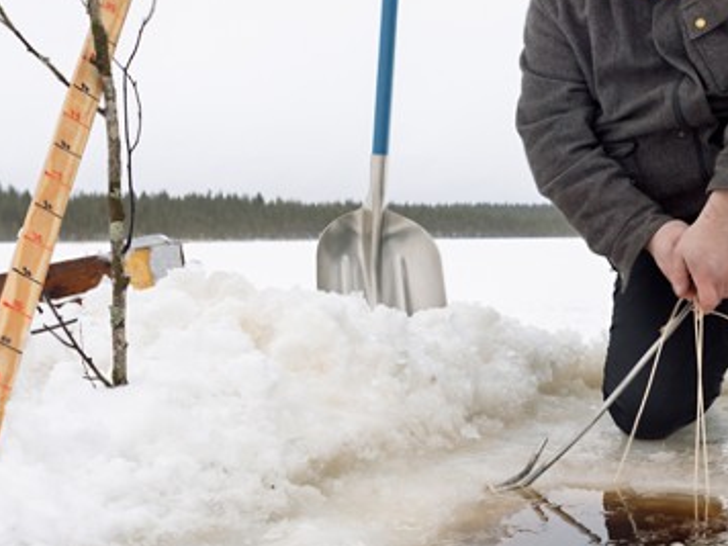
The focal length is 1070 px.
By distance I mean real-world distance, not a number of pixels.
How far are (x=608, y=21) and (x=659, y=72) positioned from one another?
18 centimetres

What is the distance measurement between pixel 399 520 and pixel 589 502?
447 mm

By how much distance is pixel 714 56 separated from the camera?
8.18ft

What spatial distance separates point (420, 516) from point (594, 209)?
890mm

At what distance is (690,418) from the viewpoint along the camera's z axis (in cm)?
294

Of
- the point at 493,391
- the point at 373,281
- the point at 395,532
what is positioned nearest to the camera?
the point at 395,532

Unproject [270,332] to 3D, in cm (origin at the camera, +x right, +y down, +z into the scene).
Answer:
(-25, 16, 299)

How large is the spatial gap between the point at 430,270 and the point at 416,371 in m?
1.17

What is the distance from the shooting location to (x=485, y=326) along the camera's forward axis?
11.3 feet

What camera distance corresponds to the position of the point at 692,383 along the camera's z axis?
288 cm

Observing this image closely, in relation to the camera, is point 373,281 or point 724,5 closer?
point 724,5

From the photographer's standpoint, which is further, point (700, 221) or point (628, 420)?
point (628, 420)

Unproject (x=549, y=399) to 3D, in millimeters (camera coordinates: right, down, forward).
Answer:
(591, 404, 3418)

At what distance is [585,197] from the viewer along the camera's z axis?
105 inches

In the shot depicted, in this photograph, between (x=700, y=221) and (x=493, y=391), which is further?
(x=493, y=391)

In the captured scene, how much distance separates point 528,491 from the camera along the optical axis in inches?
96.6

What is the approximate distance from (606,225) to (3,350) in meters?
1.42

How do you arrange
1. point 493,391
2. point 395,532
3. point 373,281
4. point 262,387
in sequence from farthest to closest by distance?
point 373,281, point 493,391, point 262,387, point 395,532

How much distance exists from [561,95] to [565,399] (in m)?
1.12

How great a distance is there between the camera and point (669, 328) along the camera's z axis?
2276 mm

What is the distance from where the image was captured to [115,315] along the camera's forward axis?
251 centimetres

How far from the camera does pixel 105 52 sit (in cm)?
240

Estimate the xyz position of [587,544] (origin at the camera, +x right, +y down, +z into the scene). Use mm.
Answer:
(433, 524, 2081)
